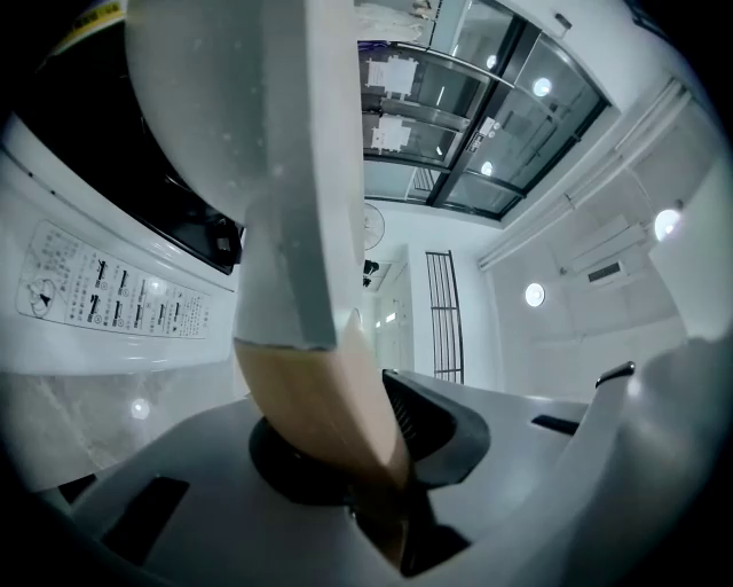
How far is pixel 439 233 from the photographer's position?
147.24 inches

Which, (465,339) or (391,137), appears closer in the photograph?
(391,137)

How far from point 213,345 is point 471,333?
4757 millimetres

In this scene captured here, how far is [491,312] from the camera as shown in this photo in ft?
13.37

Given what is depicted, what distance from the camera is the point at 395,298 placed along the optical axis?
5.31 metres

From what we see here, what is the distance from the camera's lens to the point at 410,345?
3.82 meters

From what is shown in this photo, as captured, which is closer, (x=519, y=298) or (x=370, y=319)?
(x=519, y=298)

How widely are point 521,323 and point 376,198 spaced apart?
4.31 meters

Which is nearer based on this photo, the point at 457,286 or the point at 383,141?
the point at 383,141

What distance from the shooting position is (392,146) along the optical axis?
2191mm

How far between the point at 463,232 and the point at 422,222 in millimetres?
1111

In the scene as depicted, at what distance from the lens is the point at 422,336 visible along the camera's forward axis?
372.2 centimetres

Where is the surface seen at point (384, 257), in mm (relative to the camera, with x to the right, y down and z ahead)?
(544, -918, 4879)

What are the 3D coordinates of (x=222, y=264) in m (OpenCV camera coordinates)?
(-0.143, -0.025, 0.144)

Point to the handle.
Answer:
(333,401)

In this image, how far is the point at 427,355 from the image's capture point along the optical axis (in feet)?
11.83

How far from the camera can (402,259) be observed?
487.6 cm

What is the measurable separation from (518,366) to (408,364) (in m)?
2.64
